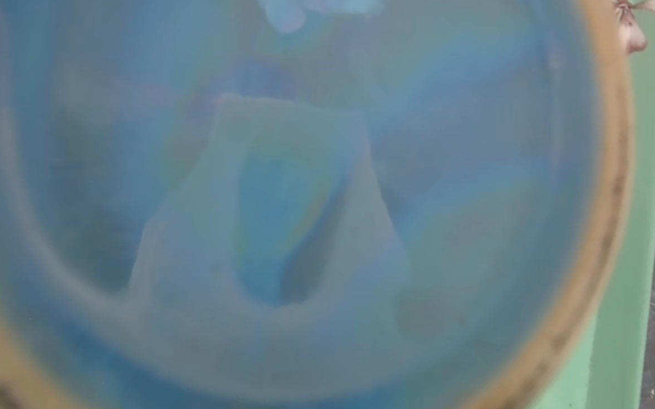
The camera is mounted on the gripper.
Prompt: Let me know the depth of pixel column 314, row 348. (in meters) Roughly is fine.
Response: Roughly 0.15 meters from the viewpoint.

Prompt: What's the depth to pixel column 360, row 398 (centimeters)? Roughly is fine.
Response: 15 centimeters or so.

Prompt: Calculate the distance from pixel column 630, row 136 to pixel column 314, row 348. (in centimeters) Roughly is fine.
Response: Just about 19 centimeters.

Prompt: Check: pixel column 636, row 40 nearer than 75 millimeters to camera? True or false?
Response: False

